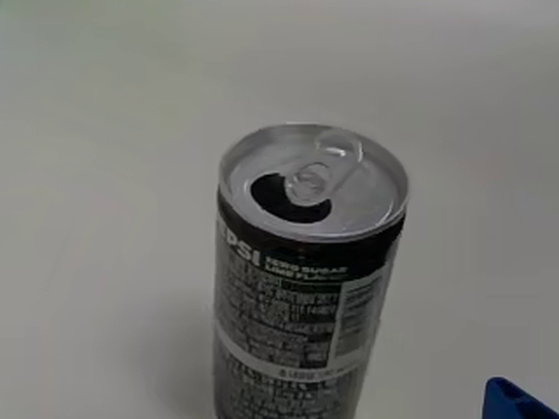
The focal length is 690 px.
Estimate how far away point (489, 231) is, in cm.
32.7
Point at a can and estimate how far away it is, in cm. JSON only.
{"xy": [308, 292], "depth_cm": 17.8}
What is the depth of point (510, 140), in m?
0.39
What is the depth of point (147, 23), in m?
0.51
